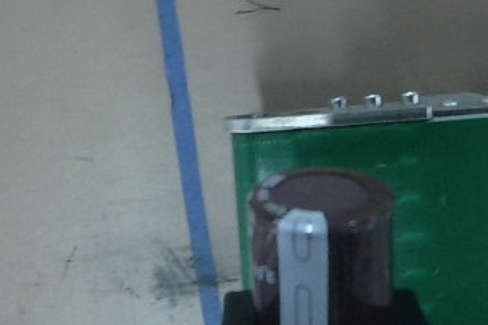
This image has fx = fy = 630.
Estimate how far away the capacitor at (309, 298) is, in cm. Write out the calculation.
True span ≈ 3.0 cm
Endpoints: (254, 300), (391, 297)
Apparent span = √((391 - 254)² + (300 - 297)²) = 137 px
Depth = focal length × true span / apparent span = 630 × 3.0 / 137 = 13.8 cm
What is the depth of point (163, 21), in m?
0.322
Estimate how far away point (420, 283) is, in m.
0.254
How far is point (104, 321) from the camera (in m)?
0.332
